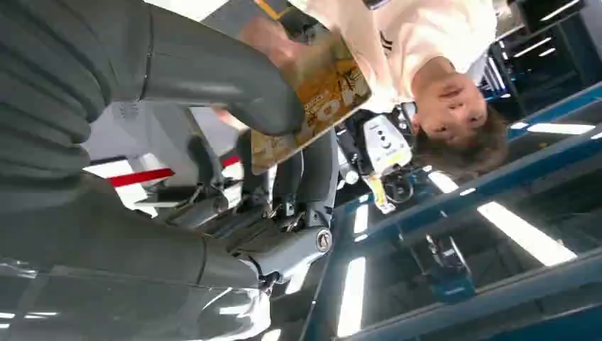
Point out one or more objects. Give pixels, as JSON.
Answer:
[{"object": "yellow-printed card", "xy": [319, 99]}]

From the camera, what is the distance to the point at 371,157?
208.5cm

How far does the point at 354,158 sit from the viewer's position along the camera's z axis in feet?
7.172

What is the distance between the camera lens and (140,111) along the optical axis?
1375 mm

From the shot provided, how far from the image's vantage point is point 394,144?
2.067 metres

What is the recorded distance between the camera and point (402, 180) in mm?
2204

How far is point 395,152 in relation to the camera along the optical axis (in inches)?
81.77

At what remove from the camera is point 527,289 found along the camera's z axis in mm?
1878
